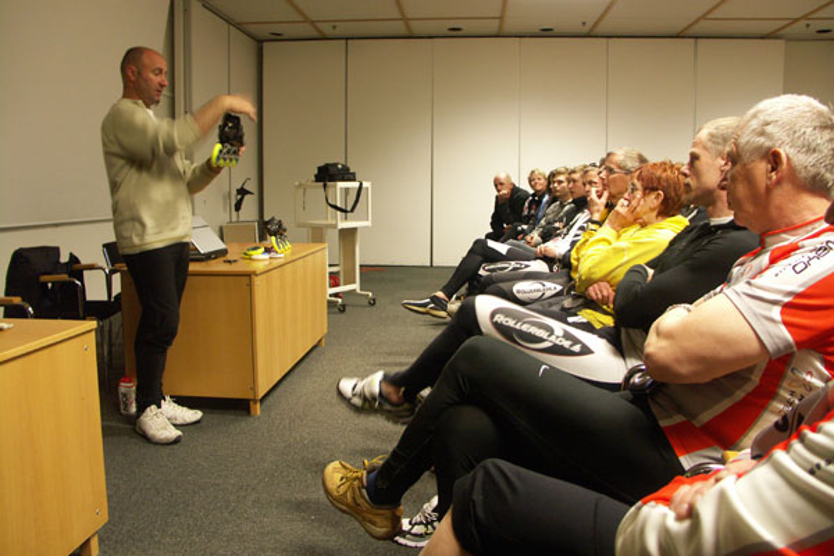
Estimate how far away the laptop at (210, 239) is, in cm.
282.0
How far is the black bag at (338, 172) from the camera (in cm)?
517.2
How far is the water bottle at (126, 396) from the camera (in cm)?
249.8
